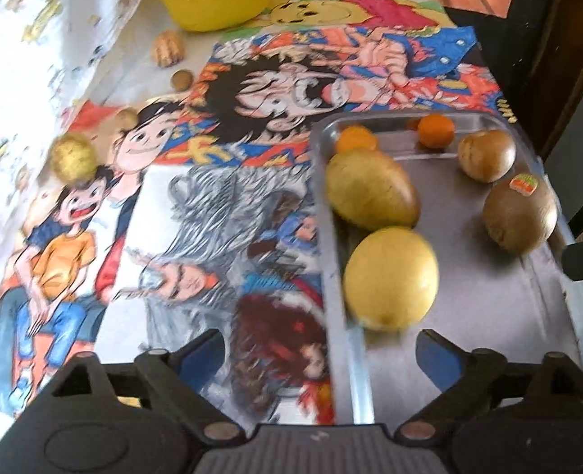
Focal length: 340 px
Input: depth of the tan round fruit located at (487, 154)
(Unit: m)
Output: 0.221
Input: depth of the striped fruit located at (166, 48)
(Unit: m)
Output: 0.388
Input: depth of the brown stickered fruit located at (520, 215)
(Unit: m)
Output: 0.185
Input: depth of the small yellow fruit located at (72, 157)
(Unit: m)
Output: 0.268
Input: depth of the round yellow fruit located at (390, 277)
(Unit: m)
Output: 0.166
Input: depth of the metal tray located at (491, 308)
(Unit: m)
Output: 0.195
